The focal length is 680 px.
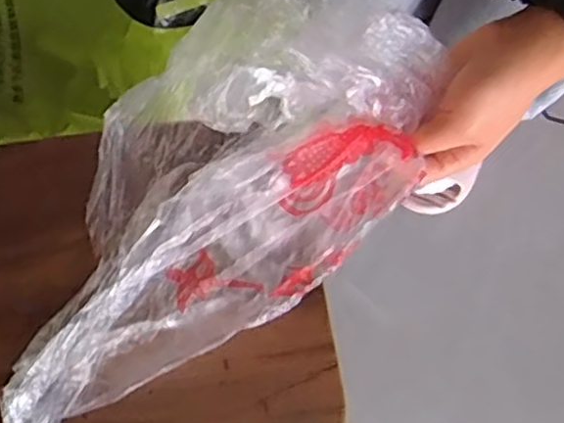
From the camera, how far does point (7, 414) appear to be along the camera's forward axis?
0.396 meters

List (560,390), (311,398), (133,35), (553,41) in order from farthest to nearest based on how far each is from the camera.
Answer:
1. (560,390)
2. (133,35)
3. (311,398)
4. (553,41)

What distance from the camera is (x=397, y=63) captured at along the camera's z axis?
43.6cm

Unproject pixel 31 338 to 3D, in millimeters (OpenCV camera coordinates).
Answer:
(-170, 86, 446)

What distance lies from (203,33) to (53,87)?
0.247 meters

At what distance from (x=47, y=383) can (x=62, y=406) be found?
0.022 meters

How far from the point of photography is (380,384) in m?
0.907

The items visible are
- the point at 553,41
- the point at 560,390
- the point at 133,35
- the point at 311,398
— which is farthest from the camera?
the point at 560,390

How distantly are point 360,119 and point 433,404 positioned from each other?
57.2 centimetres

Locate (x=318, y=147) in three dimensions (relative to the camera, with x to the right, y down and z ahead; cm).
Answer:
(2.3, -4.1, 43.6)

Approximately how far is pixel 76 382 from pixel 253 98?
21.7cm

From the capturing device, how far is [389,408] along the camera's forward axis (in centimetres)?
89.9

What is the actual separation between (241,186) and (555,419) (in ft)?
2.182

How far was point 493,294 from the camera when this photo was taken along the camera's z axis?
94.4cm

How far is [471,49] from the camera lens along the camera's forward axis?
0.440m

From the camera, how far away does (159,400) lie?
449 mm

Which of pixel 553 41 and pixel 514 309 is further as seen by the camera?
pixel 514 309

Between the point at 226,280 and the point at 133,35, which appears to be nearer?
the point at 226,280

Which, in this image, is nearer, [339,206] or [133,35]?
[339,206]

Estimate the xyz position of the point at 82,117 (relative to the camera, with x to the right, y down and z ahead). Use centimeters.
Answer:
(-18.3, -8.7, 60.9)

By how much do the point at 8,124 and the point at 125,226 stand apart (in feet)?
0.695

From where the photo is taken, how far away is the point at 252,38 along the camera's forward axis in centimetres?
38.3

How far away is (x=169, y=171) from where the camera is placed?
0.490m
